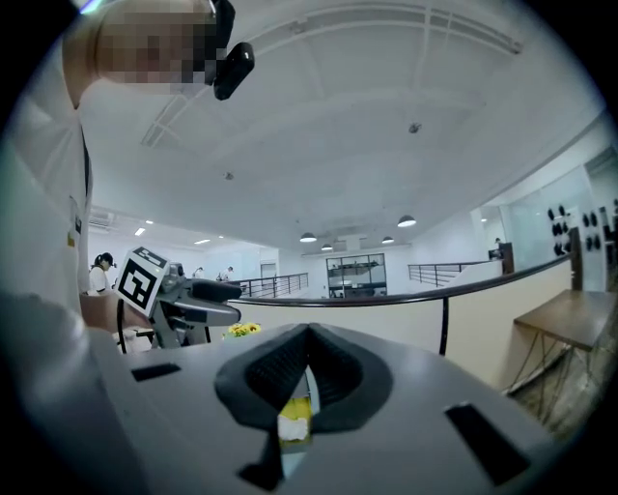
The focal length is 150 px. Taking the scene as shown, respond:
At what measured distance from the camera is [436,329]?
0.601 m

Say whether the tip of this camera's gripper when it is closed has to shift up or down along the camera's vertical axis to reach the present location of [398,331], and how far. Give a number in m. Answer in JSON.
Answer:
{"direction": "down", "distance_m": 0.405}

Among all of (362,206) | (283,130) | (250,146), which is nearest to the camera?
(283,130)

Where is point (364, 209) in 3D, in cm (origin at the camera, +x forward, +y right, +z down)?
(512.7, 201.5, -145.9)

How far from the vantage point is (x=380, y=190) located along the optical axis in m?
4.078

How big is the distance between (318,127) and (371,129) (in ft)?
3.315

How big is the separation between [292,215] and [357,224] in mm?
3001

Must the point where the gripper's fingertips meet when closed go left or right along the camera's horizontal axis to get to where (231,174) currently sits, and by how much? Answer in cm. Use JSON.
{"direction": "left", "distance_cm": 139.4}

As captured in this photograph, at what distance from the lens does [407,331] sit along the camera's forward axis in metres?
0.656

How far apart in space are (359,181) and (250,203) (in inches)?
131.00

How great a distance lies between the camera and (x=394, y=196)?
4.309 meters

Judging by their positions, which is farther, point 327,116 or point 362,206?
point 362,206

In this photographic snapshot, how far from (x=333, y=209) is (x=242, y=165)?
3264 millimetres

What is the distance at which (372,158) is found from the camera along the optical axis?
9.472 ft

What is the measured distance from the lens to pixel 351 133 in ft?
7.554

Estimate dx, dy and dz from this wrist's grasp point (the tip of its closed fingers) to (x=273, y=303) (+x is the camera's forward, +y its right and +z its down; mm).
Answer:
(831, -241, 317)

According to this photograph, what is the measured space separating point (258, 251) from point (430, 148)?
6.954m

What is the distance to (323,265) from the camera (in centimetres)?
771.3

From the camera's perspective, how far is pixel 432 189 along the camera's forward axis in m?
3.579

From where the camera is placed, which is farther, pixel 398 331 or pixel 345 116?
pixel 345 116

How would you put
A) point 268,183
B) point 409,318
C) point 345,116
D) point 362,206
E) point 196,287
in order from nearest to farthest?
point 196,287, point 409,318, point 345,116, point 268,183, point 362,206

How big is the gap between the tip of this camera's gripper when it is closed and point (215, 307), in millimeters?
149

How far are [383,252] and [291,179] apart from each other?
592.3 cm

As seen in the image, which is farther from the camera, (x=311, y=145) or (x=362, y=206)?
(x=362, y=206)

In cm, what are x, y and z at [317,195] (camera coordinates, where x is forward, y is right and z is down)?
(427.1, 20.9, -160.5)

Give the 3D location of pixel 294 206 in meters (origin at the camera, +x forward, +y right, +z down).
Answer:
(4.741, -0.545, -1.410)

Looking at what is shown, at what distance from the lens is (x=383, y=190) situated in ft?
13.322
